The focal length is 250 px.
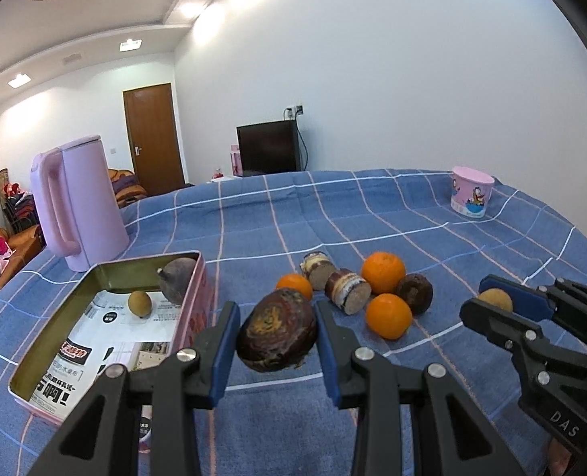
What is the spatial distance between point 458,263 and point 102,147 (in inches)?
22.39

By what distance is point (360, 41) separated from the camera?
1060 millimetres

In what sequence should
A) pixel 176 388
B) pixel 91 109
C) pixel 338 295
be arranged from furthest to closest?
pixel 91 109 → pixel 338 295 → pixel 176 388

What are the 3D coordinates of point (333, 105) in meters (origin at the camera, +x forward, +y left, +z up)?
(1.415, -0.272, 0.857)

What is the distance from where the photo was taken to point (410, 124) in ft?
3.58

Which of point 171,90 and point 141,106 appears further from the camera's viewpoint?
point 171,90

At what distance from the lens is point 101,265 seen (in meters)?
0.23

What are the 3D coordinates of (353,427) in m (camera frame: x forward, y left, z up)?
(0.115, -0.040, -0.115)

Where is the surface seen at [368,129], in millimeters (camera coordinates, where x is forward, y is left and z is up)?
(1302, -447, 634)

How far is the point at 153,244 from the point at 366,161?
1329mm

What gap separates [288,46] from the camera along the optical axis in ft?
4.75

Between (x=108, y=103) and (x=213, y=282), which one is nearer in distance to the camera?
(x=213, y=282)

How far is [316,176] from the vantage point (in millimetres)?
473

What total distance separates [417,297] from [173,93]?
4725mm

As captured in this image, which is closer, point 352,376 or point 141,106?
point 352,376

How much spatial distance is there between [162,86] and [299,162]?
350.7 cm

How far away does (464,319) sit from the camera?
0.11m

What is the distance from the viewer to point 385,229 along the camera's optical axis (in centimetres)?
37.1

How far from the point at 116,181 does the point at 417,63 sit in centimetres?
360.1

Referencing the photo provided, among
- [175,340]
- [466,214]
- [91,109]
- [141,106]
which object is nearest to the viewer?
[175,340]

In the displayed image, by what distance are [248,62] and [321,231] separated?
2.24 m

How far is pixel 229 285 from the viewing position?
10.27 inches

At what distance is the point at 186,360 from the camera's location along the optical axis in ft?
0.23
